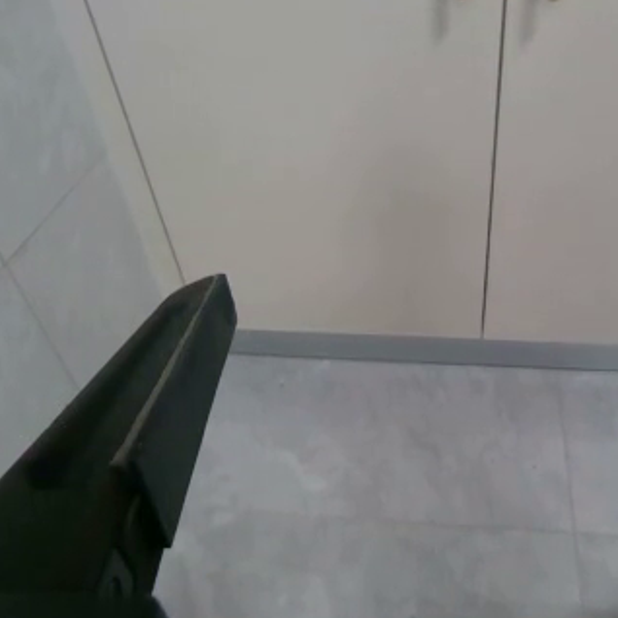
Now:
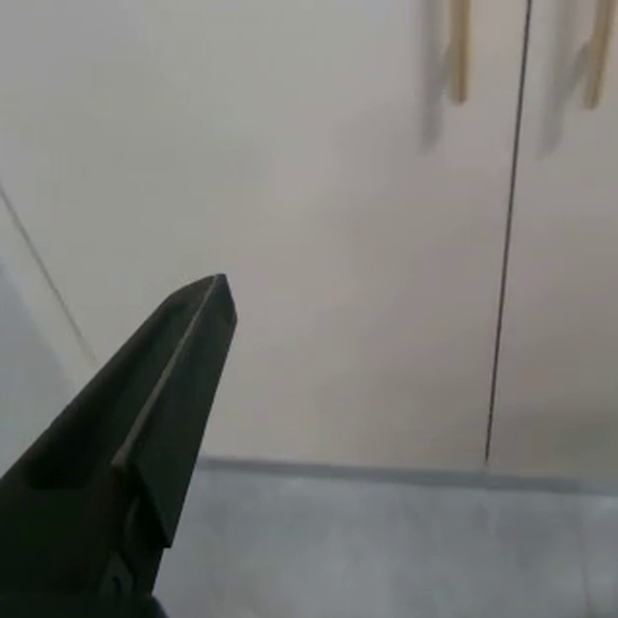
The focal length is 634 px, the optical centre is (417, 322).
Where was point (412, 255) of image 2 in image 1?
[426, 127]
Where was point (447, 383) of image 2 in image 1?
[451, 245]
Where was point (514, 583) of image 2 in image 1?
[504, 430]
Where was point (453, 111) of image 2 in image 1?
[456, 9]
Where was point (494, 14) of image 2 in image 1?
out of view
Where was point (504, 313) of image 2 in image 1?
[494, 179]
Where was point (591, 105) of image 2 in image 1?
out of view
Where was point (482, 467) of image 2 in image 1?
[479, 332]
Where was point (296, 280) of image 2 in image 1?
[339, 149]
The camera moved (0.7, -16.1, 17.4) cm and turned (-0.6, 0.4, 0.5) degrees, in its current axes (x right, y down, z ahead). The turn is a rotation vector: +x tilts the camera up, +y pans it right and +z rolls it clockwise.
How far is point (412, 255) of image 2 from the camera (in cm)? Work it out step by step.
In image 1: (426, 127)
Lens distortion: small
Without the rotation = (426, 127) rotated by (0.6, -0.4, -0.5) degrees = (420, 120)
Parallax in y = 120 - 255 = -135 px
Pixels from centre = 120 - 322 = -202 px
Depth = (focal length * move down - pixels from centre * move ahead) / parallax = (634 * (-16.1) - (-202) * 17.4) / (-135) = (-10207.4 - (-3514.8)) / (-135) = -6692.6 / (-135) = 49.6 cm
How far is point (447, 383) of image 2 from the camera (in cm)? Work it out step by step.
In image 1: (451, 245)
Lens distortion: small
Without the rotation = (451, 245) rotated by (0.6, -0.4, -0.5) degrees = (446, 238)
Parallax in y = 238 - 383 = -145 px
Pixels from centre = 238 - 322 = -84 px
Depth = (focal length * move down - pixels from centre * move ahead) / parallax = (634 * (-16.1) - (-84) * 17.4) / (-145) = (-10207.4 - (-1461.6)) / (-145) = -8745.8 / (-145) = 60.3 cm
